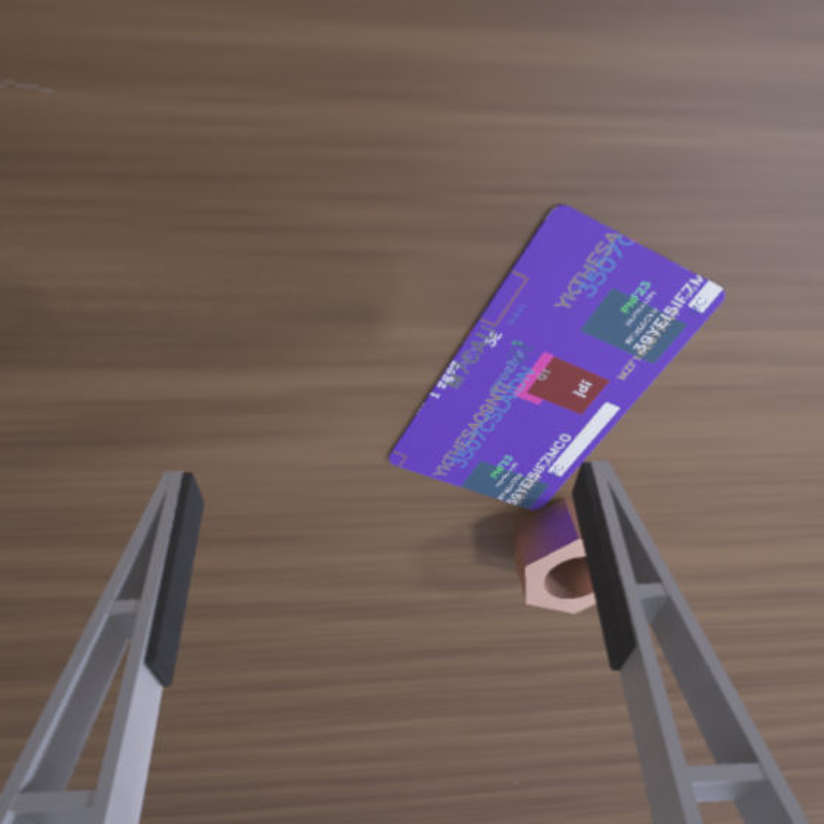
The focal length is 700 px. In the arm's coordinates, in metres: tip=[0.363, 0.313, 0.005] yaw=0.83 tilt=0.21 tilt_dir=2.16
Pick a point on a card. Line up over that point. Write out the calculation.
Card: at (555, 361)
Where the gripper would land: (377, 355)
Offset right in the image: about 0.047 m
Offset up in the image: about -0.003 m
Image right, in the arm's axes = (cos(yaw), sin(yaw)) = (cos(0.83), sin(0.83)) = (0.675, 0.738)
Image up, in the arm's axes = (-sin(yaw), cos(yaw)) = (-0.738, 0.675)
Move = offset right * image right + offset up * image up = 0.047 * (0.675, 0.738) + (-0.003) * (-0.738, 0.675) = (0.034, 0.033) m
New position = tip + move = (0.363, 0.313) + (0.034, 0.033) = (0.397, 0.346) m
Length of the move = sqrt(0.034^2 + 0.033^2) = 0.047 m
Already lined up (within 0.02 m)? 0.047 >= 0.02, so no
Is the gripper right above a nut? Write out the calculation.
Nut: at (546, 549)
Where the gripper would land: (377, 355)
Offset right in the image: about 0.049 m
Offset up in the image: about -0.062 m
Image right, in the arm's axes = (cos(yaw), sin(yaw)) = (cos(0.83), sin(0.83)) = (0.675, 0.738)
Image up, in the arm's axes = (-sin(yaw), cos(yaw)) = (-0.738, 0.675)
Move = offset right * image right + offset up * image up = 0.049 * (0.675, 0.738) + (-0.062) * (-0.738, 0.675) = (0.079, -0.006) m
New position = tip + move = (0.363, 0.313) + (0.079, -0.006) = (0.442, 0.307) m
Length of the move = sqrt(0.079^2 + (-0.006)^2) = 0.079 m
Lined up (within 0.02 m)? 0.079 >= 0.02, so no
